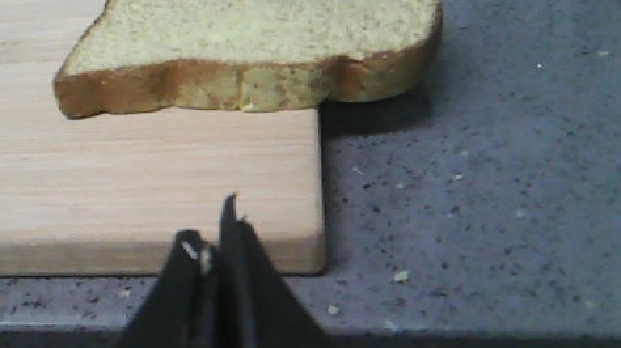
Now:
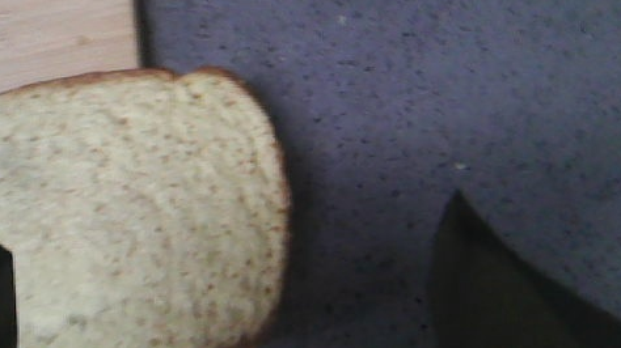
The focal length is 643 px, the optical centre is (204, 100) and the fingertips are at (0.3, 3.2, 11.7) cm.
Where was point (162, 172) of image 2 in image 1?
out of view
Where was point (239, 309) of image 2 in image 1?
[388, 39]
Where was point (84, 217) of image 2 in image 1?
out of view
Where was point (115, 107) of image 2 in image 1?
out of view
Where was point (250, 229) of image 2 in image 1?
[403, 9]
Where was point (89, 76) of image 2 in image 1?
out of view
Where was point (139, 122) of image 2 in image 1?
out of view
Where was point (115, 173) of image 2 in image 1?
out of view
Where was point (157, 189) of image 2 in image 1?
out of view
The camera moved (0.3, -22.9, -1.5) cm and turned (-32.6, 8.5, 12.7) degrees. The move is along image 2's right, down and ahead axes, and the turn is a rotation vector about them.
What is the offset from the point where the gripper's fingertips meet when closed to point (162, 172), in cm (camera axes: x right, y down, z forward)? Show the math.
Same point in image 1: out of view, so can't triangulate
Estimated depth ≈ 23.0 cm
Right of the camera = (x − centre x) × depth / focal length = (162 − 204) × 23.0 / 643 = -1.5 cm
Down from the camera = (y − centre y) × depth / focal length = (172 − 100) × 23.0 / 643 = 2.6 cm
Offset = (right, down, depth) − fingertips = (-1.5, 2.6, 23.0) − (0.3, 3.2, 11.7) = (-1.8, -0.6, 11.3) cm
Would the fingertips close on that exact spot? no
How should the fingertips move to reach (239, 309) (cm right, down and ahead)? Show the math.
Same point in image 1: (388, 39)
Lens distortion: small
Corrected for the turn = (388, 39) rotated by (32.6, -8.5, -12.7) degrees = (253, -433)
Shift in y = -433 − 309 = -742 px
Pixels from centre = -433 − 100 = -533 px
Depth = (focal length × move down − pixels from centre × move ahead) / shift = (643 × (-22.9) − (-533) × (-1.5)) / (-742) = (-14724.7 − 799.5) / (-742) = -15524.2 / (-742) = 20.9 cm
Right of the camera = (x − centre x) × depth / focal length = (239 − 204) × 20.9 / 643 = 1.1 cm
Down from the camera = (y − centre y) × depth / focal length = (309 − 100) × 20.9 / 643 = 6.8 cm
Offset = (right, down, depth) − fingertips = (1.1, 6.8, 20.9) − (0.3, 3.2, 11.7) = (0.8, 3.6, 9.2) cm
Would the fingertips close on that exact spot? no
